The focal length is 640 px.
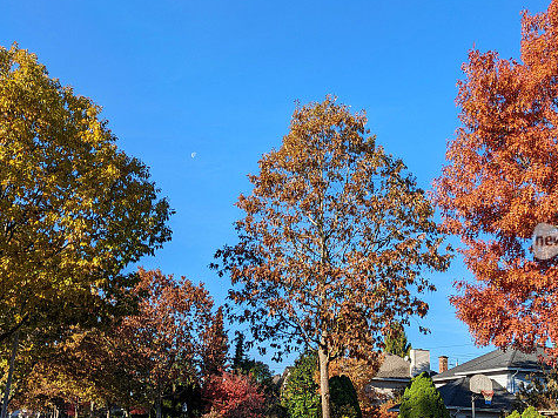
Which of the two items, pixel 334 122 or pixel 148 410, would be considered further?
pixel 148 410

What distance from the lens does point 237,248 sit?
31.4 meters

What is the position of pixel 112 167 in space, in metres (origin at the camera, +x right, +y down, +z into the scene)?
(-5.78, -1.43, 22.90)

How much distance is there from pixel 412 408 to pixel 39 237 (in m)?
17.5

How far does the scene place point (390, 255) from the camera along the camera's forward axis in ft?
92.6

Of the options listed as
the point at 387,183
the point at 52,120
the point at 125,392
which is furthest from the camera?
the point at 125,392

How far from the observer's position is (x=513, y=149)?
48.4ft

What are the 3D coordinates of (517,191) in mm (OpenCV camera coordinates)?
(5530, -398, 14565)

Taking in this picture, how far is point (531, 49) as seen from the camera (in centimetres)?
1526

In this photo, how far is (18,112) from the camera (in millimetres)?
23171

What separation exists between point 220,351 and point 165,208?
30.5 metres

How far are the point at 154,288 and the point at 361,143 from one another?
2905cm

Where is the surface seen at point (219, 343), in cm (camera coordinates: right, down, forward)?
(-505, 1142, 5432)

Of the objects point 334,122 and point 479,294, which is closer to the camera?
point 479,294

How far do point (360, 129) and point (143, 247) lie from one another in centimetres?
1214

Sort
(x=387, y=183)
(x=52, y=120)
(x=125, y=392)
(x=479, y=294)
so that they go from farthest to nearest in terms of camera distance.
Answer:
(x=125, y=392)
(x=387, y=183)
(x=52, y=120)
(x=479, y=294)

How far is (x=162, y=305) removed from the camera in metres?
53.5

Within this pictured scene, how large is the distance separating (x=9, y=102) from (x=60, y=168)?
2.69m

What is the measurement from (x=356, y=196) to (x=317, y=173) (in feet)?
7.24

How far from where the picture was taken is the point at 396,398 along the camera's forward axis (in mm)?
53996

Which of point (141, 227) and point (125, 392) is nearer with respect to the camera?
point (141, 227)

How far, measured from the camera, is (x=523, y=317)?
14.3 meters

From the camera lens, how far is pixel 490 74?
15.5 metres
